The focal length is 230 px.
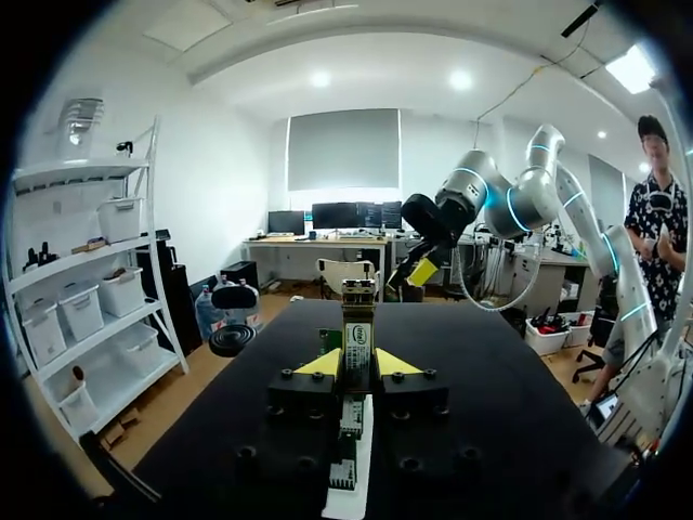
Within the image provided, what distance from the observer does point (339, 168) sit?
3.001m

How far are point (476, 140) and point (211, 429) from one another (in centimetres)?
366.6

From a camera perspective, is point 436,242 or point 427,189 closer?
point 436,242

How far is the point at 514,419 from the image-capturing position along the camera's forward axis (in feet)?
0.766

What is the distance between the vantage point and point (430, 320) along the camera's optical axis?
610 millimetres

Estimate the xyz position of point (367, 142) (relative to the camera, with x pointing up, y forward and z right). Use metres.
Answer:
(1.700, 2.844, 0.146)

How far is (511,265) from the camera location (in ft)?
6.236

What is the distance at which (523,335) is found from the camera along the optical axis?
149.6cm

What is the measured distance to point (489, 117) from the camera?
2351mm

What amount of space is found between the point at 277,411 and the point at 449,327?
58.1cm

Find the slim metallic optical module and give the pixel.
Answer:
(356,326)

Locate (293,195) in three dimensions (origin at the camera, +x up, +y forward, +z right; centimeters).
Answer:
(104.0, 322.4, -94.8)

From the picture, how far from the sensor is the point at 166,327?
1148 mm

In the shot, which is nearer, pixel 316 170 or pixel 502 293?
pixel 502 293

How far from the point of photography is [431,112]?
8.549ft

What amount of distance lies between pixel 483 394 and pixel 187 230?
250.1 centimetres

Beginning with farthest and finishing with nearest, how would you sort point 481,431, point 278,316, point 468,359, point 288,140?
point 288,140 > point 278,316 > point 468,359 > point 481,431

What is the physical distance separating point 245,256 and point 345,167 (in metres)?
1.840
